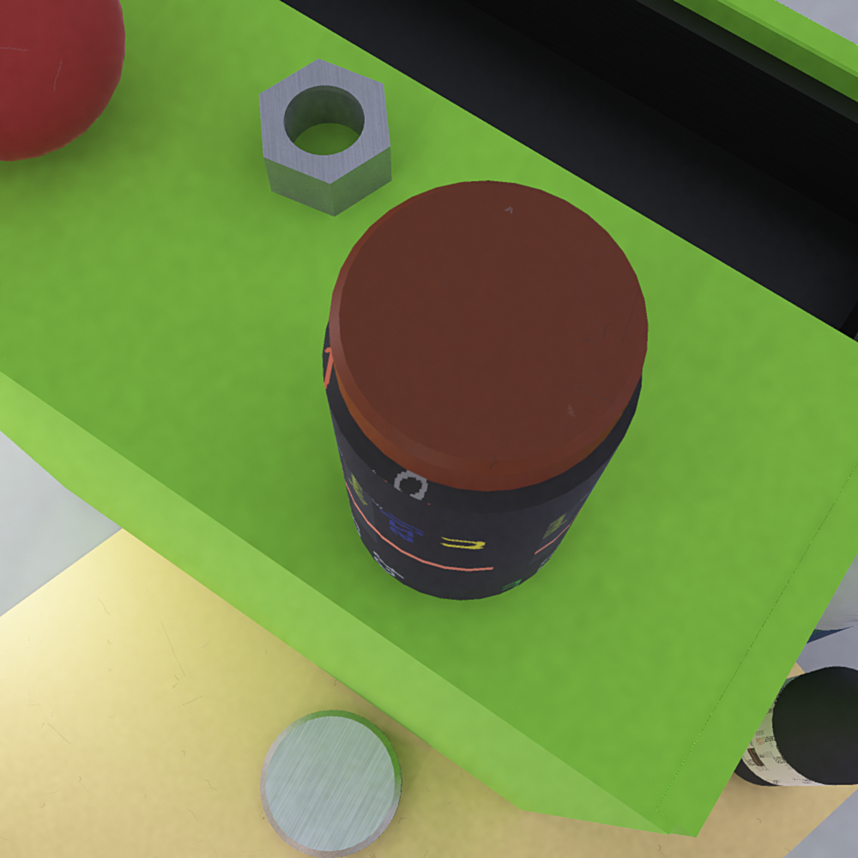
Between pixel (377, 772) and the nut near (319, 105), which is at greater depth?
pixel (377, 772)
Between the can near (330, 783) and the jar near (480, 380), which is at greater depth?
can
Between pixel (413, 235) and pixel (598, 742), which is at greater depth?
pixel (598, 742)
